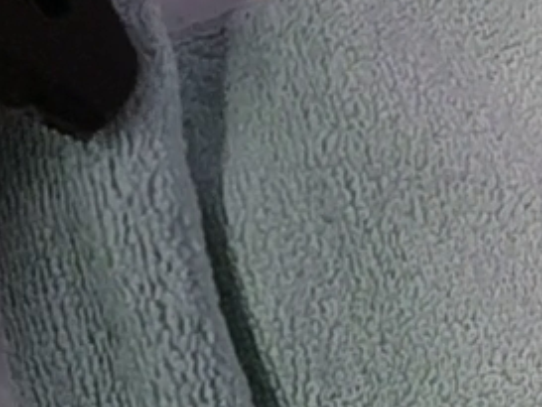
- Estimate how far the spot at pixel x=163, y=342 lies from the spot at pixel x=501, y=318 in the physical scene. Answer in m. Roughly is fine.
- About 0.05 m.
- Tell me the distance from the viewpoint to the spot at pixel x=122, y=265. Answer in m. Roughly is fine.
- Depth: 0.10 m.
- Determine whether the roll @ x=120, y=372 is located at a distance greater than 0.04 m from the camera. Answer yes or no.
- yes
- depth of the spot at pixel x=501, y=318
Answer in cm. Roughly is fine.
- 10 cm from the camera.
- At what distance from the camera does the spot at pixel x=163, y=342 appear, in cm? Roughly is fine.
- Close to 10 cm.
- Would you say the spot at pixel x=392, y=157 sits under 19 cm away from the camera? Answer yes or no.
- yes
